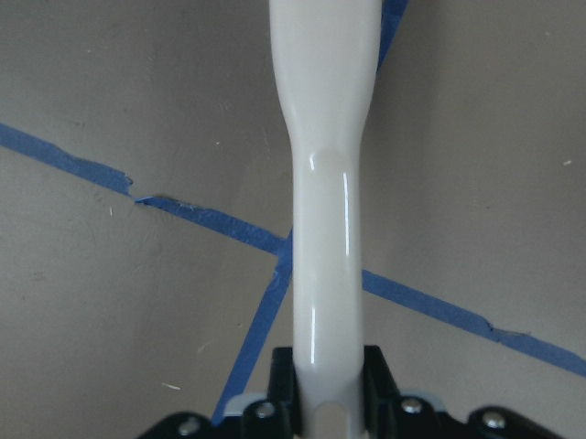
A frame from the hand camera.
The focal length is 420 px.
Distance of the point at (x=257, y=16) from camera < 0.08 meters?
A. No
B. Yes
A

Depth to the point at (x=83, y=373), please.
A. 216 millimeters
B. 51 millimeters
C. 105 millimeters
A

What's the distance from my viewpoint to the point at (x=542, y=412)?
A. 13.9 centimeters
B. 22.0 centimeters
B

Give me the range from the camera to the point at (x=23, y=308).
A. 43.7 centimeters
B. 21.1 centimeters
B

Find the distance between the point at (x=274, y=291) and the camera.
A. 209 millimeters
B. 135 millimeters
A

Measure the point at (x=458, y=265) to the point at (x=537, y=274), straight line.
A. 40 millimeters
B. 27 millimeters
A

